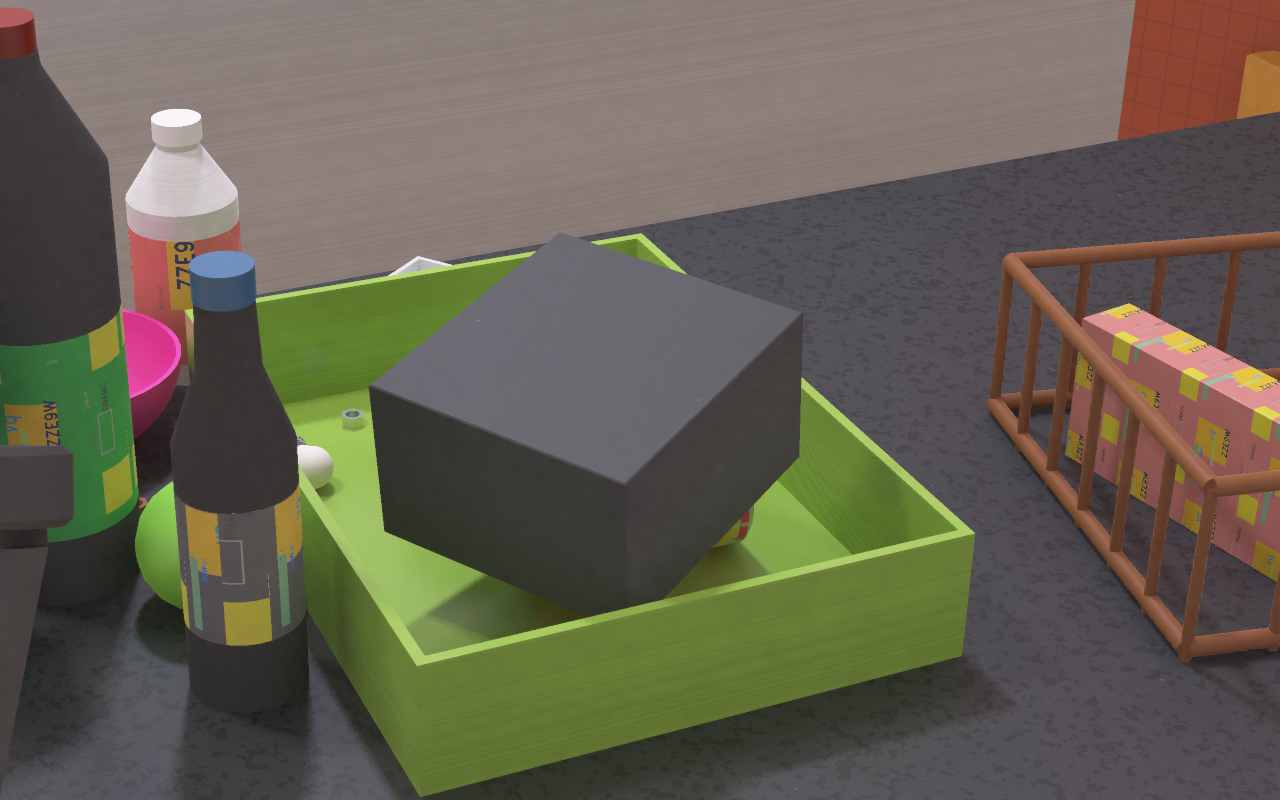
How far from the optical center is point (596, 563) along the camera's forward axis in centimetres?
112.2

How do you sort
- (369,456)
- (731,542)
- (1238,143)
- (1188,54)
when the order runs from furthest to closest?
(1188,54) > (1238,143) > (369,456) > (731,542)

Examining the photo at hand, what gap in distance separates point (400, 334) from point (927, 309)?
0.37 metres

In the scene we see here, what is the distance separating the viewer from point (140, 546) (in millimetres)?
1199

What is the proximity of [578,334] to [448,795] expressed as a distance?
24.5 cm

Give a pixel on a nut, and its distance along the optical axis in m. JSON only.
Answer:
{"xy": [352, 418], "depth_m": 1.395}

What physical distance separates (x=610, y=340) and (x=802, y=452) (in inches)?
7.43

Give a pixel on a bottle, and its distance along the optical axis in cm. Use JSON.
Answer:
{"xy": [237, 505], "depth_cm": 109.0}

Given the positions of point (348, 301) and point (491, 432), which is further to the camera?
point (348, 301)

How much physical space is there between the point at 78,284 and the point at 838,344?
0.55m

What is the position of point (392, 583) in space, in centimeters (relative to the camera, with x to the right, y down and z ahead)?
(-13.4, 9.9, 124.8)

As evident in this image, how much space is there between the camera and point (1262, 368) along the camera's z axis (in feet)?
4.94

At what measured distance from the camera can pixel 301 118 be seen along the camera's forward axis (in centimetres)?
180.7

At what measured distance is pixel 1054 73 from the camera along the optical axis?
212.9cm

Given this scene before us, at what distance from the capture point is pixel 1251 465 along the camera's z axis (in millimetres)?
1269

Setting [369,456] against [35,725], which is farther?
[369,456]

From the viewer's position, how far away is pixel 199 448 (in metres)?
1.08

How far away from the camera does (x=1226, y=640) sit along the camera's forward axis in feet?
3.95

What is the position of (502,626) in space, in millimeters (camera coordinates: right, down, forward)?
(-72, 119, 1214)
